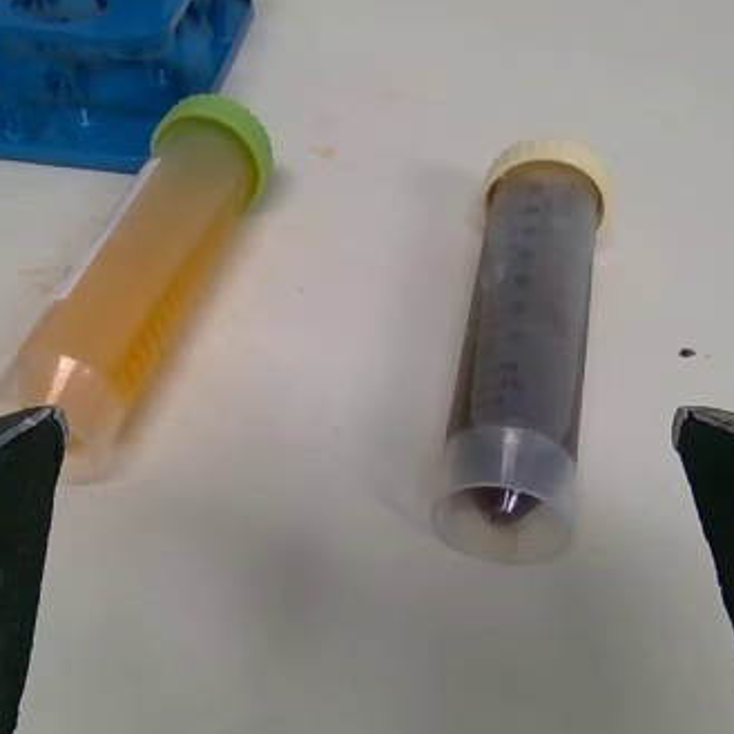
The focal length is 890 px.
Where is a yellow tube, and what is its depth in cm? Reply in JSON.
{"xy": [92, 355], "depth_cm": 19.0}
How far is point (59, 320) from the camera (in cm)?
19.5
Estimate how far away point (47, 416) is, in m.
0.096
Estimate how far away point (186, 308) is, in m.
0.216
